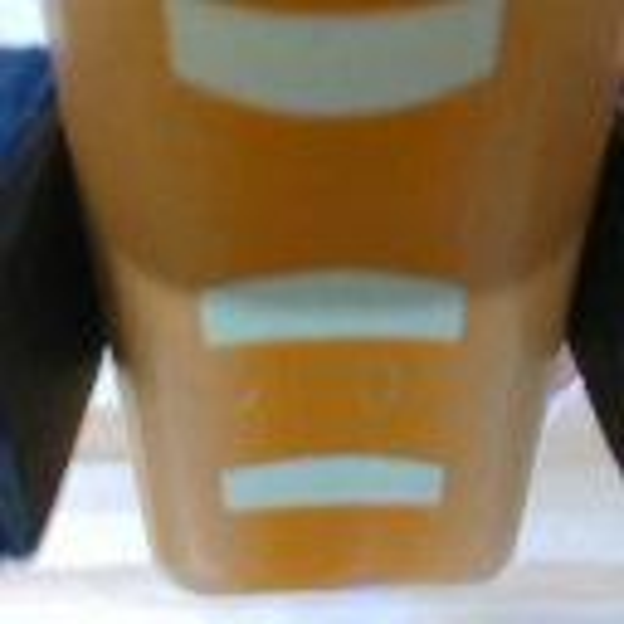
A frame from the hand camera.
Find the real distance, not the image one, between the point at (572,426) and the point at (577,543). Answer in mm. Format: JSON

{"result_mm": 83}

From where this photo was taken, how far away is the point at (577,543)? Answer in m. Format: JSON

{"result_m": 0.415}

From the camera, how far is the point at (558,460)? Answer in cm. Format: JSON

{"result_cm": 38.1}

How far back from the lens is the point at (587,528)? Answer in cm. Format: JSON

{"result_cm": 40.8}

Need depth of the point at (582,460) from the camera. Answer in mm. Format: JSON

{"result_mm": 382}

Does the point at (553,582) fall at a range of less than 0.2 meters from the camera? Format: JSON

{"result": false}

